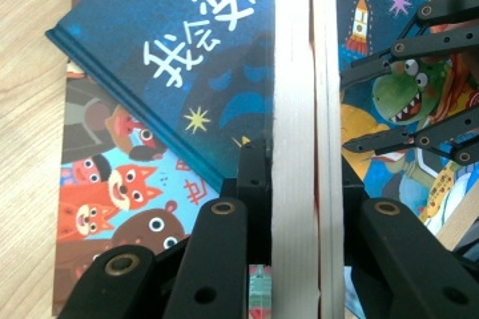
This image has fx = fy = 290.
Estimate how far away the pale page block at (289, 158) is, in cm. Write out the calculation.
True size ~ 1.1 cm
Opposite edges: (273, 159), (312, 158)
Apparent size = sqrt((312 - 273)**2 + (159 - 158)**2) = 39 px
Depth = focal length * true size / apparent size = 290 * 1.1 / 39 = 8.2 cm
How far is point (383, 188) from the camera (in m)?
0.215
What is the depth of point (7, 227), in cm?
19.3
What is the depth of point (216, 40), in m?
0.190
